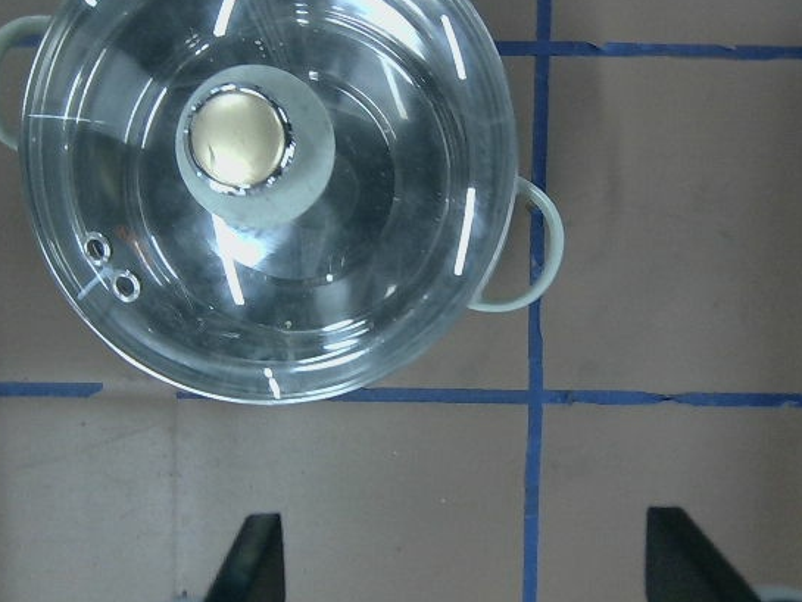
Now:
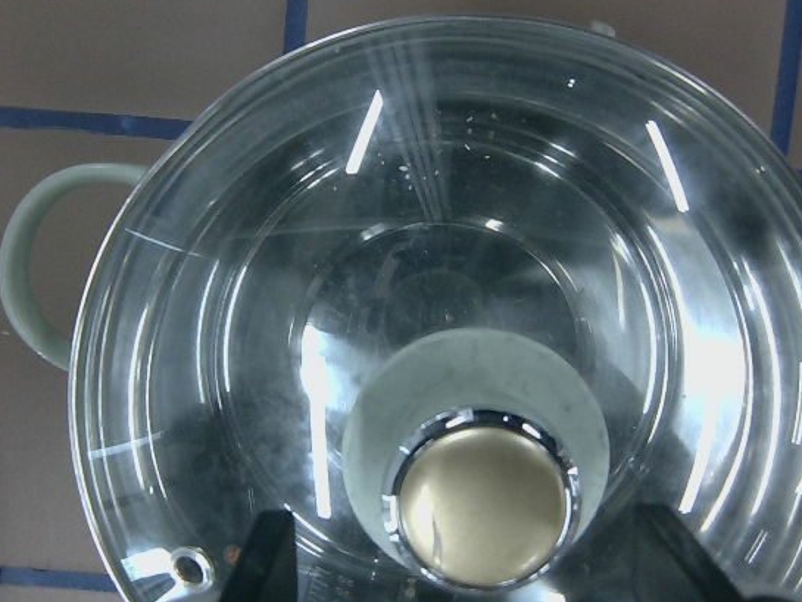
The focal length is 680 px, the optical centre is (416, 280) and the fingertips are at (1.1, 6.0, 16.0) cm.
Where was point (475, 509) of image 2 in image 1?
[231, 136]
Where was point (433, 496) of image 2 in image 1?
[209, 129]
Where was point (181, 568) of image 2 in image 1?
[91, 250]
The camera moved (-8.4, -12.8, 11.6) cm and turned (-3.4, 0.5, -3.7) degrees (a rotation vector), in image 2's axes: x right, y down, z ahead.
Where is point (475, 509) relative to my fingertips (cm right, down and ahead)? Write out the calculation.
Same point in image 1: (231, 136)
Lens distortion: small
With the camera's turn undone = (231, 136) rotated by (3.4, -0.5, 3.7) degrees = (233, 81)
Disparity in y = 81 - 509 = -428 px
Pixels from centre = 81 - 280 = -199 px
Depth = (focal length · move down - pixels from centre · move ahead) / disparity = (680 · (-12.8) - (-199) · 11.6) / (-428) = (-8704 - (-2308.4)) / (-428) = -6395.6 / (-428) = 14.9 cm
Right of the camera = (x - centre x) · depth / focal length = (475 - 416) · 14.9 / 680 = 1.3 cm
Down from the camera = (y - centre y) · depth / focal length = (509 - 280) · 14.9 / 680 = 5.0 cm
From the fingertips = (right, down, depth) - fingertips = (1.3, 5.0, 14.9) - (1.1, 6.0, 16.0) = (0.2, -1.0, -1.1) cm
Is that point where the fingertips would close? maybe
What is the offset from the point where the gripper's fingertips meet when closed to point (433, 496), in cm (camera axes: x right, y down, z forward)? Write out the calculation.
Same point in image 1: (209, 129)
Lens distortion: small
With the camera's turn undone = (209, 129) rotated by (3.4, -0.5, 3.7) degrees = (211, 72)
Disparity in y = 72 - 496 = -424 px
Pixels from centre = 72 - 280 = -208 px
Depth = (focal length · move down - pixels from centre · move ahead) / disparity = (680 · (-12.8) - (-208) · 11.6) / (-424) = (-8704 - (-2412.8)) / (-424) = -6291.2 / (-424) = 14.8 cm
Right of the camera = (x - centre x) · depth / focal length = (433 - 416) · 14.8 / 680 = 0.4 cm
Down from the camera = (y - centre y) · depth / focal length = (496 - 280) · 14.8 / 680 = 4.7 cm
From the fingertips = (right, down, depth) - fingertips = (0.4, 4.7, 14.8) - (1.1, 6.0, 16.0) = (-0.7, -1.3, -1.2) cm
Is that point where the fingertips would close? maybe
